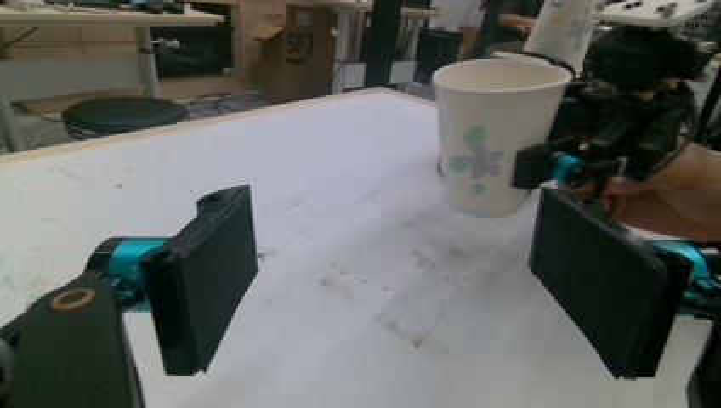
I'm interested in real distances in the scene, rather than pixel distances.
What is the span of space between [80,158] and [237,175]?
0.15 meters

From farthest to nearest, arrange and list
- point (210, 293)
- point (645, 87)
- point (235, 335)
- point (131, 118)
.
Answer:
point (131, 118) → point (645, 87) → point (235, 335) → point (210, 293)

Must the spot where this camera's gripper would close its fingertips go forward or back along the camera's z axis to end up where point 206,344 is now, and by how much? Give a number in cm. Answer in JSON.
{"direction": "back", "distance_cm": 4.0}

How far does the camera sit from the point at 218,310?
79 mm

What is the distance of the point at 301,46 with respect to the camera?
100.30 inches

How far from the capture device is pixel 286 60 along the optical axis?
8.263 ft

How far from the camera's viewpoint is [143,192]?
308mm

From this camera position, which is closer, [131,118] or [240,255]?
[240,255]

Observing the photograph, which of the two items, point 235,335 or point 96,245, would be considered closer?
point 235,335

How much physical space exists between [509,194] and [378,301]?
10.3cm

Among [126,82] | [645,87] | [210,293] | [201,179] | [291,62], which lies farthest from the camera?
[291,62]

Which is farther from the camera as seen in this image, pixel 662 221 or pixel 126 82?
pixel 126 82

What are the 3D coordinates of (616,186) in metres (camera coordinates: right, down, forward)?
(0.173, -0.012, 0.248)

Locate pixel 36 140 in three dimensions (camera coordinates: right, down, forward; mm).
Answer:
(-1495, -294, 1689)

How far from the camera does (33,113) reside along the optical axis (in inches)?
70.76

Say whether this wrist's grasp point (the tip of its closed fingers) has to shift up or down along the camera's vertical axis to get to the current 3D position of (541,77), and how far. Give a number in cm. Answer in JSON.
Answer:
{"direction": "up", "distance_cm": 8.2}

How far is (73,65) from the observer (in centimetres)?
156.1

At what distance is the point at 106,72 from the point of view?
5.547 ft

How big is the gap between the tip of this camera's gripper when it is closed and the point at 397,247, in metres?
0.17

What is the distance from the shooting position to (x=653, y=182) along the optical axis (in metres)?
0.24

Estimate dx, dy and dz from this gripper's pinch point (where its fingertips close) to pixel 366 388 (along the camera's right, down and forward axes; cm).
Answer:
(-0.7, 8.3, 6.6)

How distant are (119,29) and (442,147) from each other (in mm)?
2216

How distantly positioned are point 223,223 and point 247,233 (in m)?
0.01

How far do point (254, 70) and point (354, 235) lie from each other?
2.87m

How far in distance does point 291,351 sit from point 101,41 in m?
2.21

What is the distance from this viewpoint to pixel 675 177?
23.8 cm

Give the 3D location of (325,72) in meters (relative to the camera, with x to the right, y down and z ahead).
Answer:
(-0.260, -0.979, 2.741)
